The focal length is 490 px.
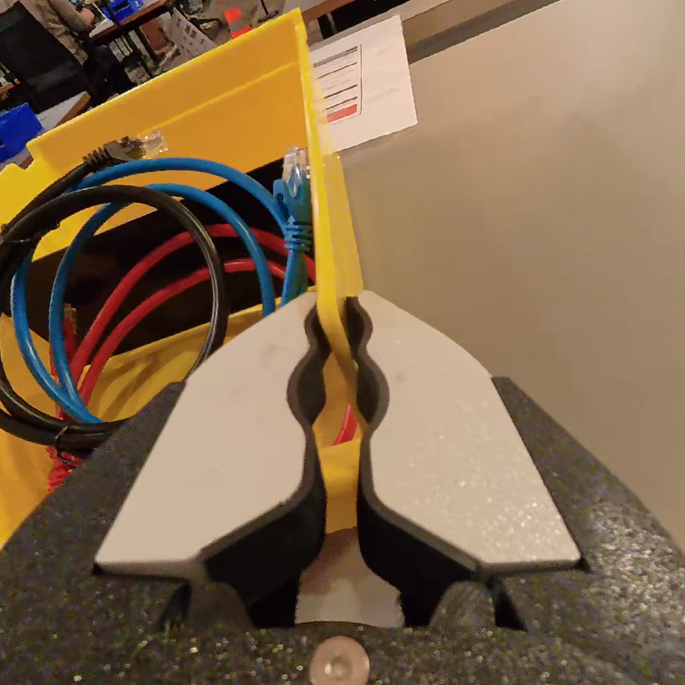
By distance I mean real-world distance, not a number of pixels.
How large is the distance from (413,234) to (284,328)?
0.189 meters

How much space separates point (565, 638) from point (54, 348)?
0.235 meters

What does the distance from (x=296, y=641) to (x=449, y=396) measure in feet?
0.167

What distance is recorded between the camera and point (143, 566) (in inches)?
2.49

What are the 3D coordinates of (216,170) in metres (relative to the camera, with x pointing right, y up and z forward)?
(-0.055, 0.076, 0.214)

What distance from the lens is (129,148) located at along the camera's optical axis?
241mm

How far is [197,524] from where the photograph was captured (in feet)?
0.224

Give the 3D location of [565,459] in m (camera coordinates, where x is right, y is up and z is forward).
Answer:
(0.036, -0.019, 0.078)

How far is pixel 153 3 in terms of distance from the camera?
340.8 centimetres

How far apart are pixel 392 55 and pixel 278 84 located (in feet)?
0.695

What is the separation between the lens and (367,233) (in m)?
0.299

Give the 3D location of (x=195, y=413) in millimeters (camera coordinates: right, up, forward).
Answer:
(-26, -13, 87)

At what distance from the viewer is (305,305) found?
11.8 cm

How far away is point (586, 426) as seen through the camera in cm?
17.3

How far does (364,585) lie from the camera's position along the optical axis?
0.546 feet

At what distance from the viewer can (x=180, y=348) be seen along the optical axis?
0.910 ft
